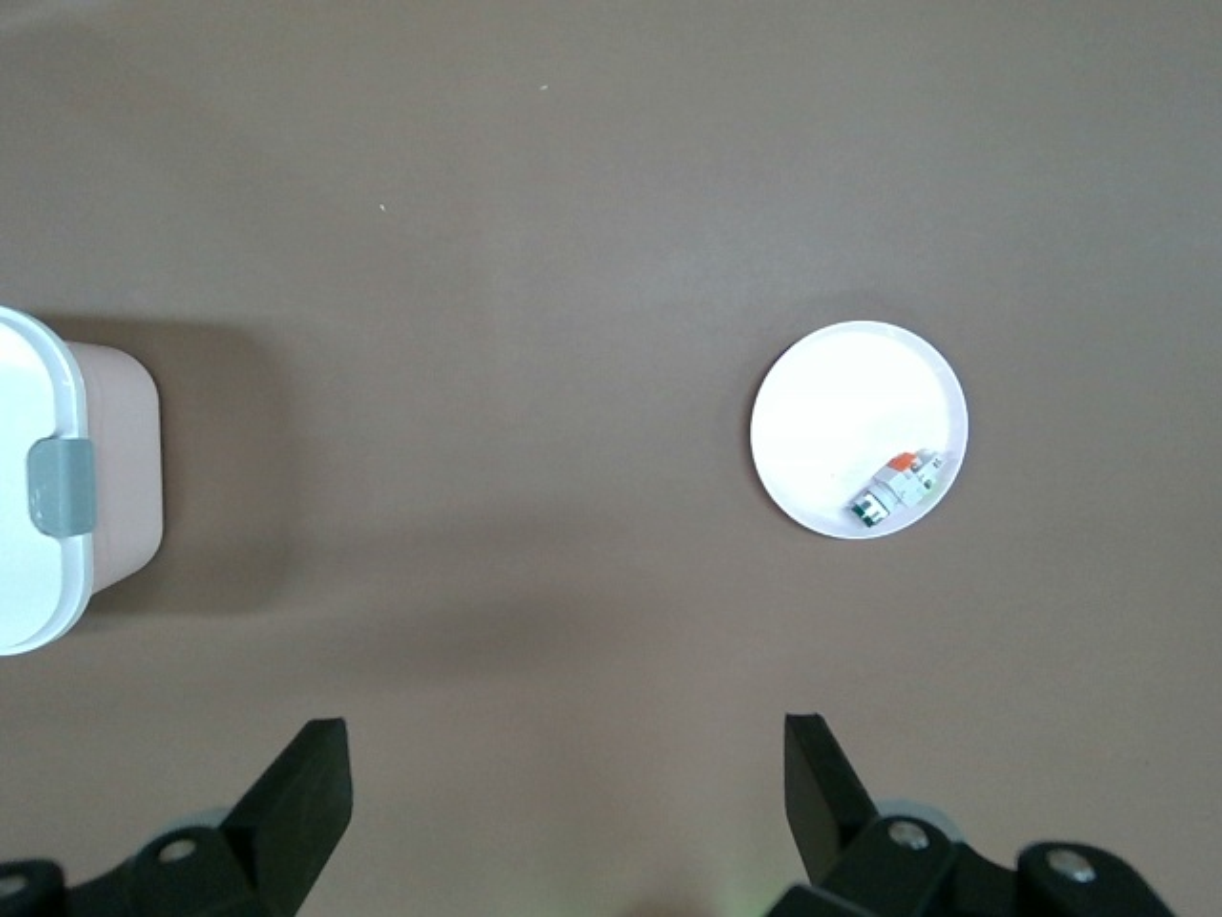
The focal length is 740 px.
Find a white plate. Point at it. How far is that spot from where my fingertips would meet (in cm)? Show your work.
Where the fingertips would meet: pixel (567, 730), depth ~ 16.4 cm
White plate: pixel (860, 392), depth ~ 63.1 cm
Forward = object depth - fingertip depth = 63.1 - 16.4 = 46.7 cm
Right of the fingertips ~ 22.0 cm
Down from the fingertips ~ -11.9 cm
Straight-line distance = sqrt(forward**2 + right**2 + down**2) = sqrt(46.7**2 + 22.0**2 + (-11.9)**2) = 53.0 cm
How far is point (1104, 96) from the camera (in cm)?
61.0
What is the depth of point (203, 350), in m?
0.630
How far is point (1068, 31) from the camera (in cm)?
60.5
